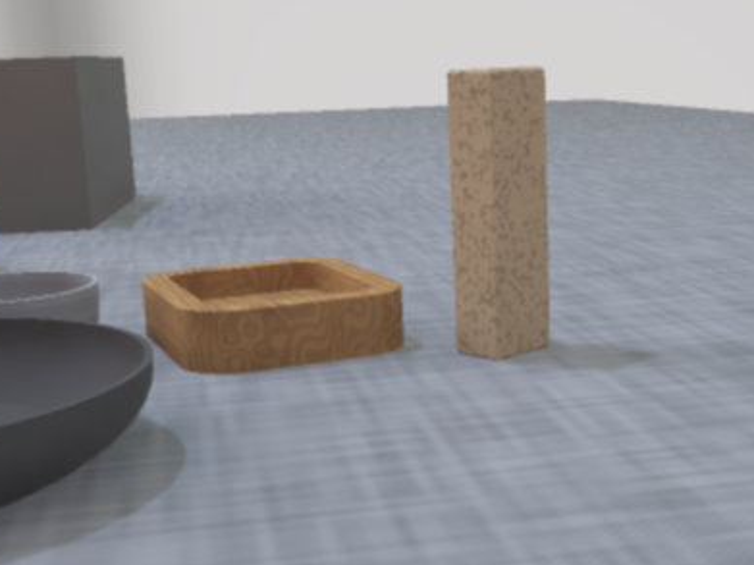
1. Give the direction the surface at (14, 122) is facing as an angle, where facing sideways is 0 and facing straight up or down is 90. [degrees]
0°
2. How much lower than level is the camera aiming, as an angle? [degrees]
10°
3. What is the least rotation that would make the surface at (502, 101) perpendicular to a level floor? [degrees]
0°
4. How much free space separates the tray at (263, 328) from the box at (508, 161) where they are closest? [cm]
1.9 cm
